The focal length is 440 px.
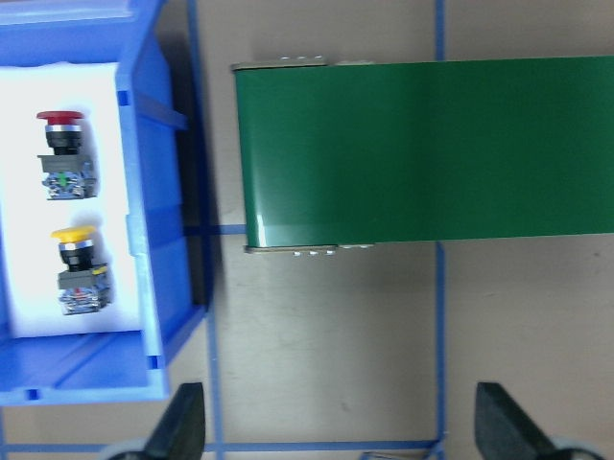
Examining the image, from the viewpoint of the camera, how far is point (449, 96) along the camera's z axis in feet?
1.225

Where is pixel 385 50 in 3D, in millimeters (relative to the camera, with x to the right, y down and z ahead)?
(74, -178, 435)

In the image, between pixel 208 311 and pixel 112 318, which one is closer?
pixel 112 318

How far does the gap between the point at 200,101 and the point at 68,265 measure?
0.199 meters

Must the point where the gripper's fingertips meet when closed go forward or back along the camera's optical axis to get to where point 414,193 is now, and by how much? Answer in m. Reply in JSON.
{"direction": "forward", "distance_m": 0.222}

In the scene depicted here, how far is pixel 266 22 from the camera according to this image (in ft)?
1.419

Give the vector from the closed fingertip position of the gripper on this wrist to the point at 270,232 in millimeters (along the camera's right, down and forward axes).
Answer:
(-47, -57, 225)

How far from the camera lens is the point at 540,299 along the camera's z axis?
1.517ft

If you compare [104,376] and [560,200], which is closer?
[104,376]

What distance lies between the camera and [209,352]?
1.549 feet

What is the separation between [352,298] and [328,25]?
10.78 inches

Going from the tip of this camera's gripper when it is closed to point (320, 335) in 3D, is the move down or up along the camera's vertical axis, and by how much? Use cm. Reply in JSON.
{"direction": "down", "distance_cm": 5.3}

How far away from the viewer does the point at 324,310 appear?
1.529ft

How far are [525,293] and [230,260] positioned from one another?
1.009ft

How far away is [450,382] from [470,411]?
1.56 inches

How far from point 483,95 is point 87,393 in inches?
15.39

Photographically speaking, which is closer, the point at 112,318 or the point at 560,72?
the point at 560,72

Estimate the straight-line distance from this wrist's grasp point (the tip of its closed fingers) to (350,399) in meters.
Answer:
0.341

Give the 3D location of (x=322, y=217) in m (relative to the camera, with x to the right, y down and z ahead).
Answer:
(0.012, -0.013, 0.385)

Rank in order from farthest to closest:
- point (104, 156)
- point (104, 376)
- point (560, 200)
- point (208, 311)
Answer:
1. point (208, 311)
2. point (104, 156)
3. point (560, 200)
4. point (104, 376)

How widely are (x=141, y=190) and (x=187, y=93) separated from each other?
168 millimetres

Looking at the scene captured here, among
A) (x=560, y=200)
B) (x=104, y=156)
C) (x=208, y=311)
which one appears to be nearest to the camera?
(x=560, y=200)

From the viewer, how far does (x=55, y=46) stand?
393mm

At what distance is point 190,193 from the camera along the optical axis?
45.1cm

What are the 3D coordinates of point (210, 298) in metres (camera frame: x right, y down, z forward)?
(-0.103, 0.070, 0.465)

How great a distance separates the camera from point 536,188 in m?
0.381

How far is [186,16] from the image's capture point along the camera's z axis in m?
0.432
